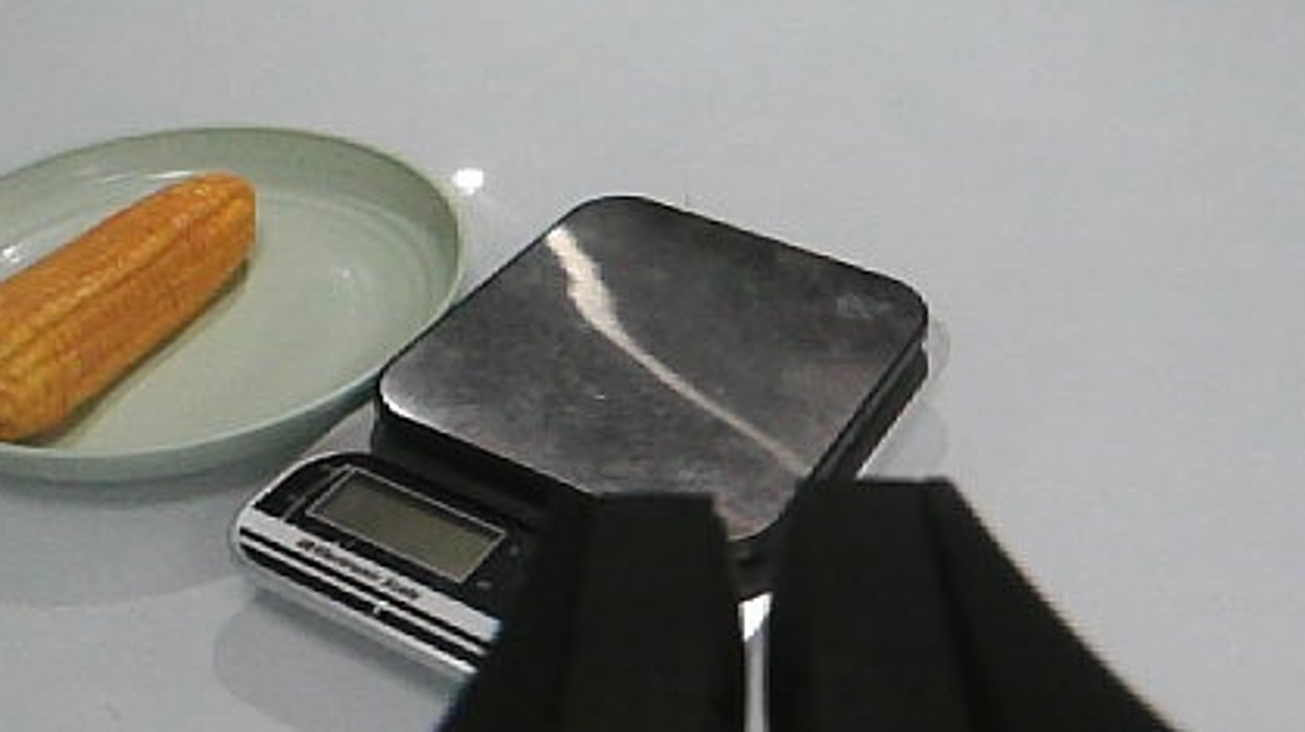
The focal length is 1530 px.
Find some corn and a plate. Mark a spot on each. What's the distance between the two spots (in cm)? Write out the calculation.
Corn: at (48, 341), depth ≈ 47.0 cm
Plate: at (359, 256), depth ≈ 57.0 cm
Gap in the image plane ≈ 7.4 cm
Depth gap = 57.0 − 47.0 = 10.0 cm
Total distance = √(gap in the image plane² + depth gap²) = √(7.4² + 10.0²) = 12.4 cm
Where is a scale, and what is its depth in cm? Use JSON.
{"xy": [655, 350], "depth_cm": 47.6}
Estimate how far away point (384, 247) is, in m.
0.57
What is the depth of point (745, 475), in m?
0.43
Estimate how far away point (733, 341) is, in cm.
48.2
